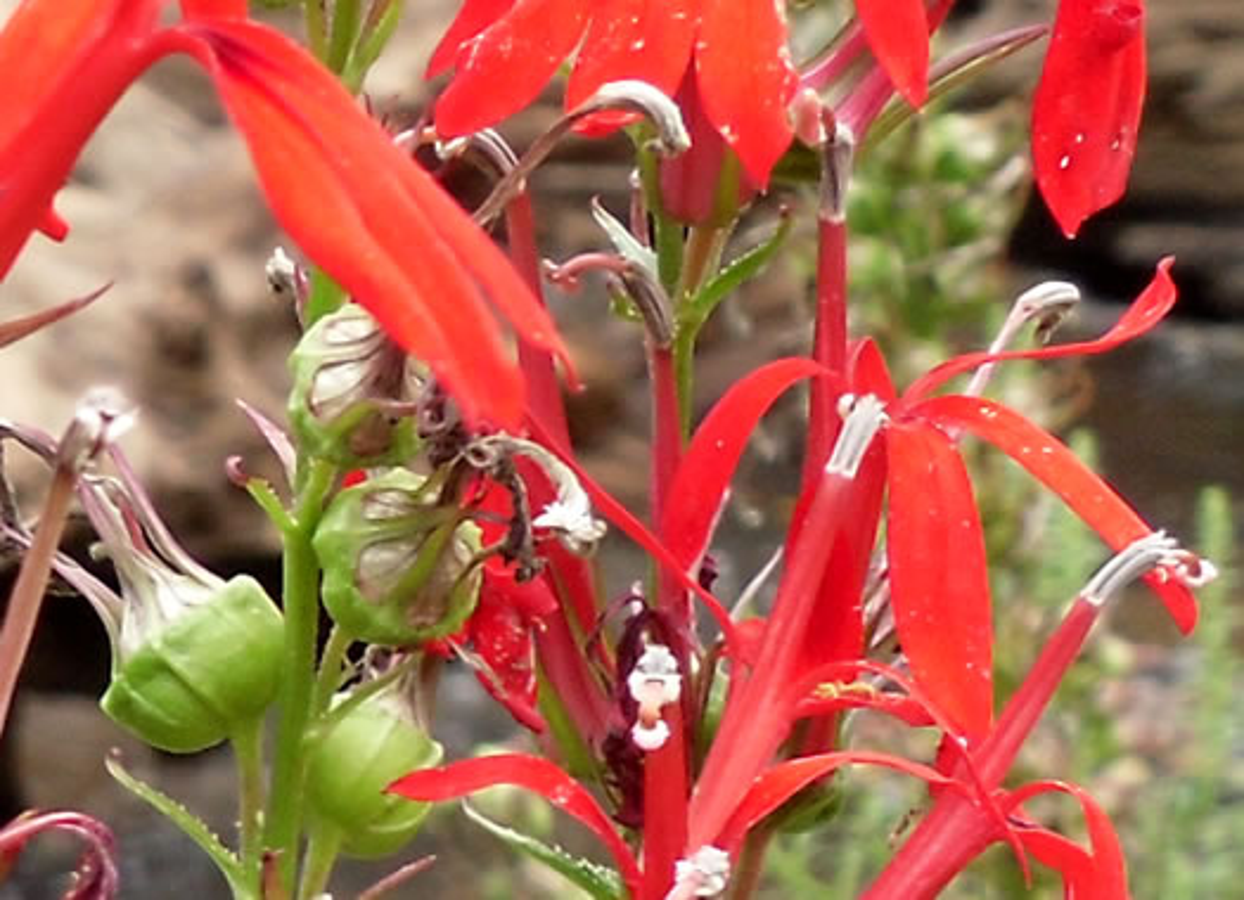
What's your best estimate of how long the curved red petal at [377, 216] is in centimeters? Answer in a sentence.
Taking its longest dimension, the curved red petal at [377, 216] measures about 2.0 cm.
